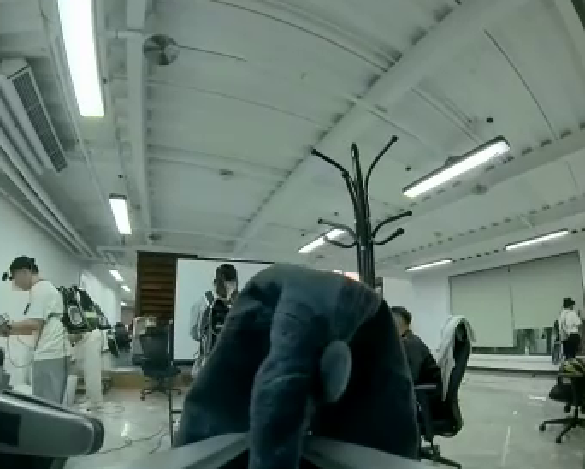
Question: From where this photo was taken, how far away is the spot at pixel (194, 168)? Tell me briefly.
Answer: Around 3.02 m.

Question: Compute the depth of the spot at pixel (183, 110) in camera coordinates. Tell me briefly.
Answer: Estimated at 2.21 m.

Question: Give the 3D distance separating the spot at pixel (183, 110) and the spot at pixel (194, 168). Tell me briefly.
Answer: About 0.90 m, straight-line.

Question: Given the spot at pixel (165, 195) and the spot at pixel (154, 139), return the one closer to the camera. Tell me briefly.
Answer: The spot at pixel (154, 139).

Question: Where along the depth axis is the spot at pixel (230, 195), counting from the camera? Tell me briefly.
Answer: The camera is 3.71 m from the spot at pixel (230, 195).

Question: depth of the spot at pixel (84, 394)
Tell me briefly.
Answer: It's 2.91 m away.

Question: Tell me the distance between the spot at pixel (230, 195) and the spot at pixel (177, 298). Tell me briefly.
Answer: ~2.00 m

